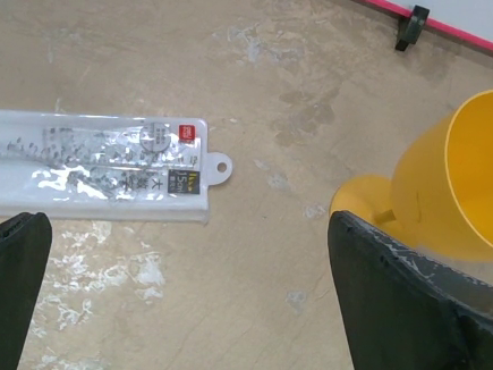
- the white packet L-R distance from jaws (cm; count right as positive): -9.5
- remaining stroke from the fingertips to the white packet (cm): 15.3
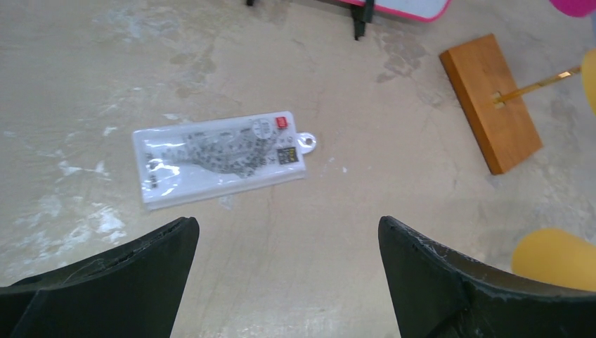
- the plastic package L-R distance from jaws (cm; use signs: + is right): -9.0
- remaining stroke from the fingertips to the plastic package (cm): 14.8
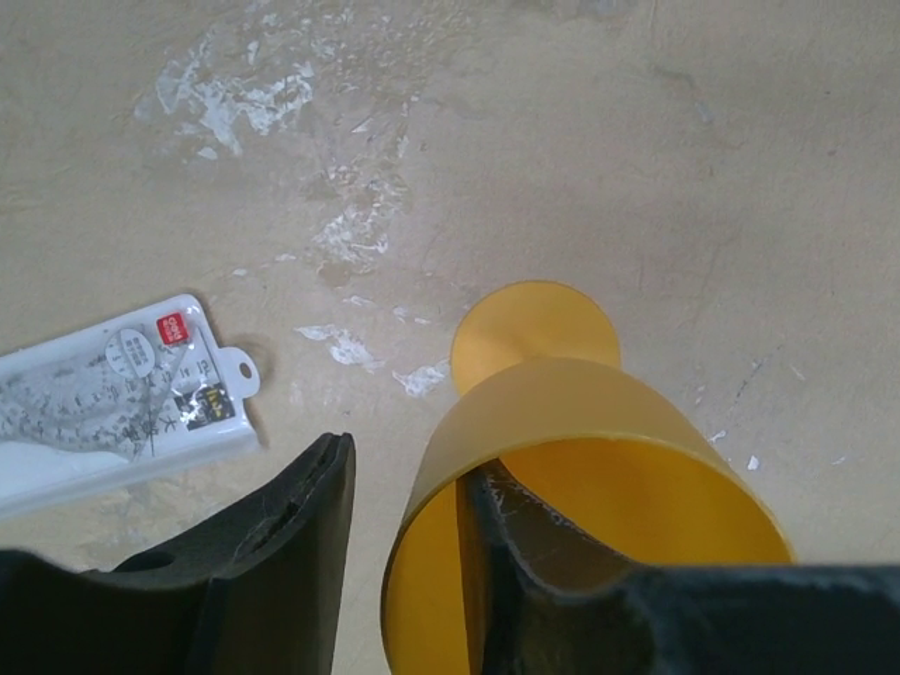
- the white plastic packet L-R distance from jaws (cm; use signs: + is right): -15.6
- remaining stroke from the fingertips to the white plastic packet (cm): 9.6
